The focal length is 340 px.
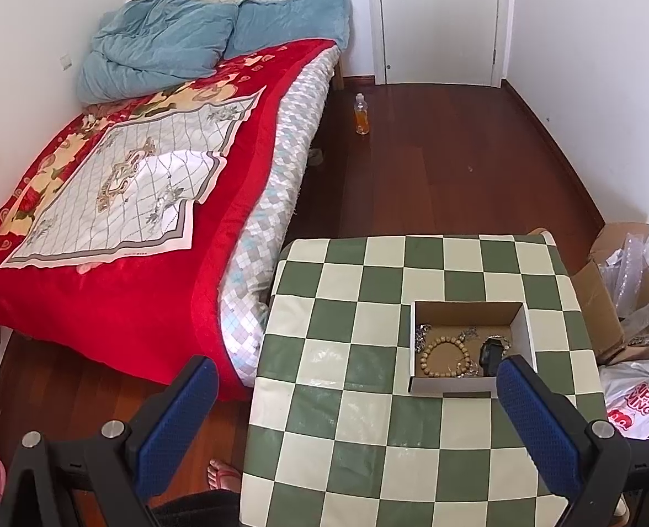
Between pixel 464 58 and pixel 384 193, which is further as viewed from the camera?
pixel 464 58

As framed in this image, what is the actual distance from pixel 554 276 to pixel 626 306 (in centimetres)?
58.0

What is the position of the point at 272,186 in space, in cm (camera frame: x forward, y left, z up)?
(80.3, 12.8, 18.6)

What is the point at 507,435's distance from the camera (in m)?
0.385

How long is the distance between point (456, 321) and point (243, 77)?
138.0cm

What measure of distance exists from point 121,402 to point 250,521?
33.02 inches

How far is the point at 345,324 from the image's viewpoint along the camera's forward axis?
0.548 metres

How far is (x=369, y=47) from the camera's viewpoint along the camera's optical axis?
1.922m

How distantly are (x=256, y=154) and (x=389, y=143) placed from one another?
38.51 inches

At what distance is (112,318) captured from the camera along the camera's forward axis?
61.0 centimetres

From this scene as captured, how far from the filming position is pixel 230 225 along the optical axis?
0.675 metres

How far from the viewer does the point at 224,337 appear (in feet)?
1.895

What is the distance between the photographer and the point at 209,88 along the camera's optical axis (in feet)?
4.385

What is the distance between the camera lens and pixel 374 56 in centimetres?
197.1

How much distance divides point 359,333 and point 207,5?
6.667 ft

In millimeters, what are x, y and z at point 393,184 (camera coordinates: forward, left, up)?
(1416, -296, 344)

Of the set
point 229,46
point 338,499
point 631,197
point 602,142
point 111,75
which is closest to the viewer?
point 338,499

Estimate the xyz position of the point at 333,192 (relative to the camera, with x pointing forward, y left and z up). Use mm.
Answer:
(1436, -37, 305)

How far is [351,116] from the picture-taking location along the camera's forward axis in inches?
73.22

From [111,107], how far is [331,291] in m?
1.778

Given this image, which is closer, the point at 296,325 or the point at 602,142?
the point at 296,325

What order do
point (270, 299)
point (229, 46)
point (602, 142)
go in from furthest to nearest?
point (229, 46) > point (602, 142) > point (270, 299)

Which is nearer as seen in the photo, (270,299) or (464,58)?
(270,299)
